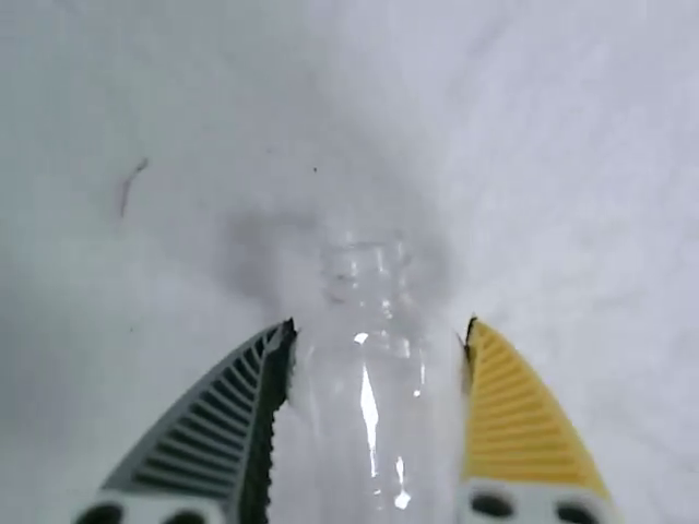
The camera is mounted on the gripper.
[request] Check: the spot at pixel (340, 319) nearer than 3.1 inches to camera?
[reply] no
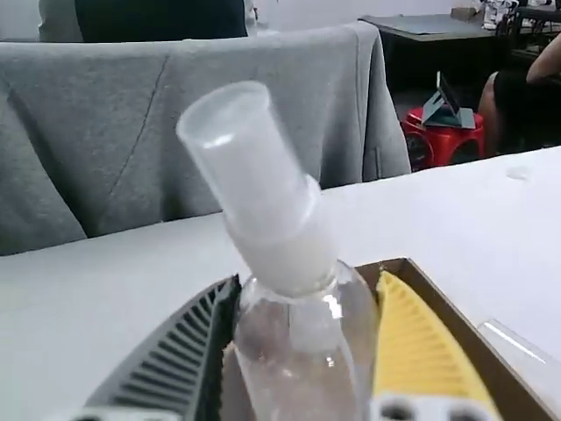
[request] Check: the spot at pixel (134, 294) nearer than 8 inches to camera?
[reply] no
